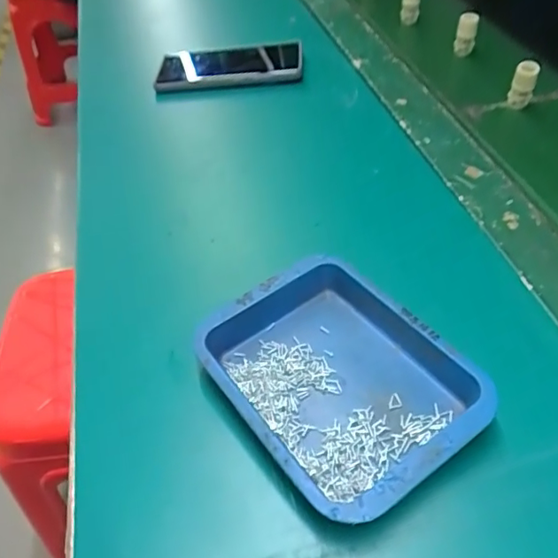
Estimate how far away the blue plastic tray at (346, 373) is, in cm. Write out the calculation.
Opposite edges: (262, 284), (426, 478)
Physical span ≈ 15.0 cm
Span in pixels = √((426 - 262)² + (478 - 284)²) = 254 px
Focal length ≈ 550 px
Depth = focal length × physical span / span in pixels = 550 × 15.0 / 254 = 32.5 cm
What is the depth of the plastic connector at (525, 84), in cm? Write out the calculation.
Opposite edges: (530, 59), (515, 109)
Physical span ≈ 5.0 cm
Span in pixels = √((530 - 515)² + (109 - 59)²) = 52 px
Depth = focal length × physical span / span in pixels = 550 × 5.0 / 52 = 52.9 cm
